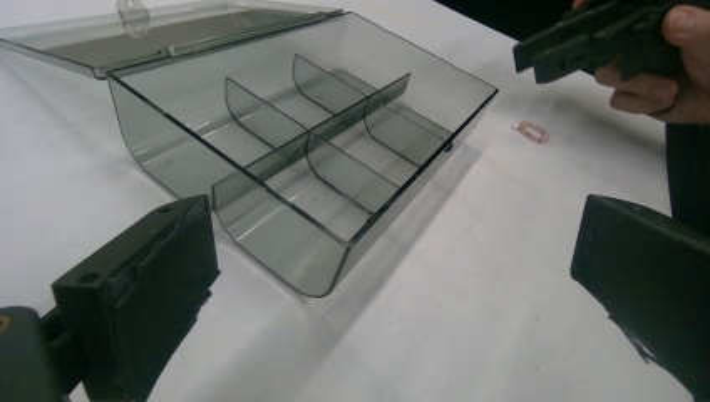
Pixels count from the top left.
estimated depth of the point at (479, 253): 19.3 cm
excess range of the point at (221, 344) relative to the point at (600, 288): 4.3 cm
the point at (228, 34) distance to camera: 18.8 cm
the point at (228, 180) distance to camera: 13.3 cm
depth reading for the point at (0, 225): 13.6 cm
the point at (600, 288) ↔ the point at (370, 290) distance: 9.2 cm
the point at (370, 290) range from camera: 16.0 cm
